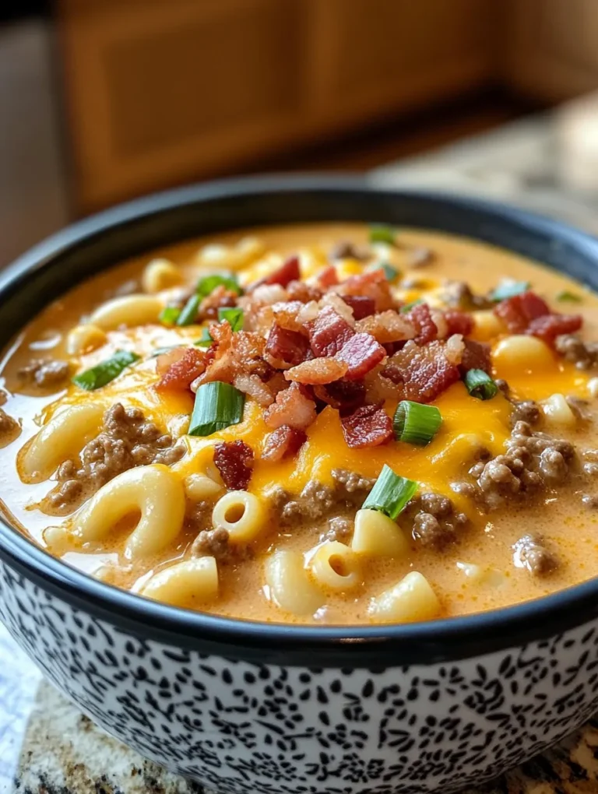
Out of the spot at (x=249, y=639) and the green onion slice seen at (x=105, y=370), which one is the farther away?
Options: the green onion slice seen at (x=105, y=370) | the spot at (x=249, y=639)
-> the green onion slice seen at (x=105, y=370)
Out of the elbow macaroni seen at (x=141, y=500) and the spot at (x=194, y=663), which one is the farther away?
Options: the elbow macaroni seen at (x=141, y=500) | the spot at (x=194, y=663)
-> the elbow macaroni seen at (x=141, y=500)
What's the camera's distance to the ground beef crumble seen at (x=112, y=457)?
Options: 13.9 centimetres | 30.2 centimetres
-> 30.2 centimetres
Guess how far the bacon bit seen at (x=422, y=370) is from the lens.
Options: 31.1 centimetres | 51.8 centimetres | 18.7 centimetres | 11.2 centimetres
-> 31.1 centimetres
